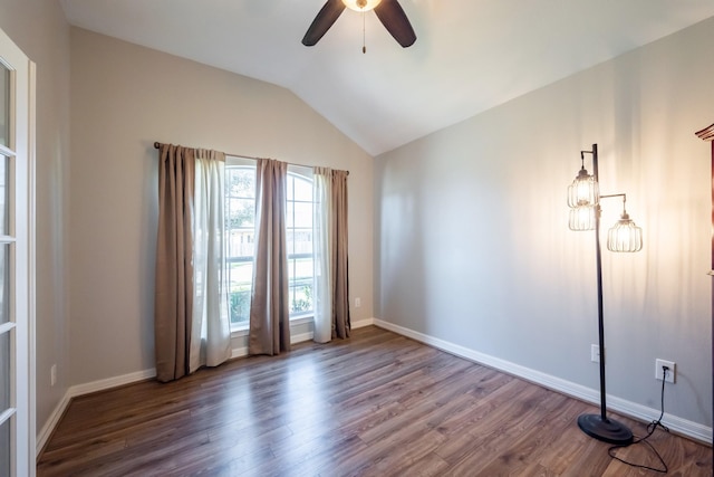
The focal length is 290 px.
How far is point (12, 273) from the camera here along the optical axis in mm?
1277

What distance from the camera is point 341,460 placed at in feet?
5.38

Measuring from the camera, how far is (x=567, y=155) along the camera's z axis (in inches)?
90.6

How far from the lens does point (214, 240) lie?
9.21ft

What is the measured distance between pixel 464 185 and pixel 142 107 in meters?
3.15

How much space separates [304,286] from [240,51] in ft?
8.54

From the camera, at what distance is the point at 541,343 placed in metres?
2.47

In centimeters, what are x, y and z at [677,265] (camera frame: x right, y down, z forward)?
(205, 17, 184)

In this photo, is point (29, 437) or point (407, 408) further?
point (407, 408)

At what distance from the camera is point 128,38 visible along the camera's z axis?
98.2 inches

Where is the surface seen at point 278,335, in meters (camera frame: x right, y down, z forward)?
(-0.86, 1.06, 3.15)

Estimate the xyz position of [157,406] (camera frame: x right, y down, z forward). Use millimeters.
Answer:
(-1519, 1276, 2191)

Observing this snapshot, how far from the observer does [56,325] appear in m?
2.03

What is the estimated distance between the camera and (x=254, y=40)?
2.62m

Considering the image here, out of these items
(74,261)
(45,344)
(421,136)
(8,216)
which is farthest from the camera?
(421,136)

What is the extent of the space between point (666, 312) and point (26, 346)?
11.8 feet

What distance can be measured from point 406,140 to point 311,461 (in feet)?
10.8

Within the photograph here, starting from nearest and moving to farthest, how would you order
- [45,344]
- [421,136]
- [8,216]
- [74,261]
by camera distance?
[8,216], [45,344], [74,261], [421,136]

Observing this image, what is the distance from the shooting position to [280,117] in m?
3.33

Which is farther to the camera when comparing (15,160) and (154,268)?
(154,268)

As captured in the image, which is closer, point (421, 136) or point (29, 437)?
point (29, 437)

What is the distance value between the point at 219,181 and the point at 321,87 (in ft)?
5.06

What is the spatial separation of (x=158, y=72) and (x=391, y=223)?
2933 mm
